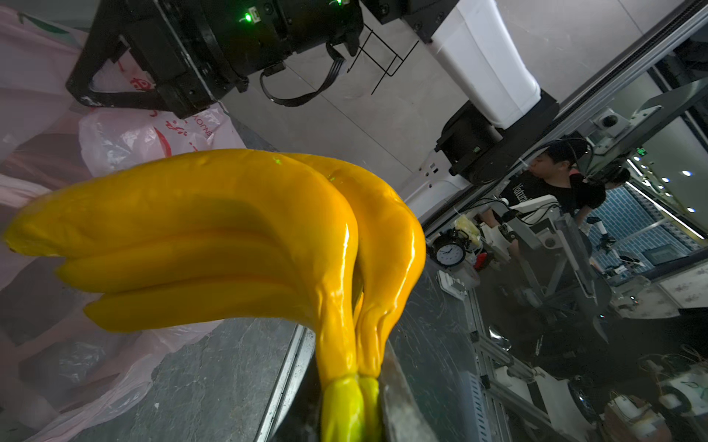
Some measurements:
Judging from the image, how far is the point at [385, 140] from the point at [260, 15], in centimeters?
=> My estimate is 58.2 centimeters.
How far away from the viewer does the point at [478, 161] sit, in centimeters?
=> 32.0 centimeters.
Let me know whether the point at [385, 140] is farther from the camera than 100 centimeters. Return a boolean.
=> false
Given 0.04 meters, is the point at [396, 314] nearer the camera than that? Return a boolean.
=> false
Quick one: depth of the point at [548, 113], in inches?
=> Close to 10.7 inches.
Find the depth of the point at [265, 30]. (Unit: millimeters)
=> Approximately 158 millimeters.
